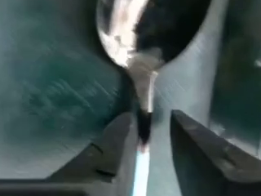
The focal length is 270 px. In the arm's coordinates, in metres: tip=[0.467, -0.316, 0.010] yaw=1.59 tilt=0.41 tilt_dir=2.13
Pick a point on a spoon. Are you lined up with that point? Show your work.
Spoon: pixel (146, 3)
Spot straight below the gripper: (157, 125)
Error right in the picture ~ -0.009 m
Error up in the picture ~ 0.047 m
Picture right, in the arm's axes = (cos(yaw), sin(yaw)) = (cos(1.59), sin(1.59)) = (-0.019, 1.000)
Picture up, in the arm's axes = (-sin(yaw), cos(yaw)) = (-1.000, -0.019)
Move = error right * picture right + error up * picture up = -0.009 * (-0.019, 1.000) + 0.047 * (-1.000, -0.019) = (-0.047, -0.010) m
New position = tip + move = (0.467, -0.316) + (-0.047, -0.010) = (0.420, -0.326) m
Distance to move = sqrt((-0.047)**2 + (-0.010)**2) = 0.048 m
Lined up (within 0.02 m)? 0.048 >= 0.02, so no
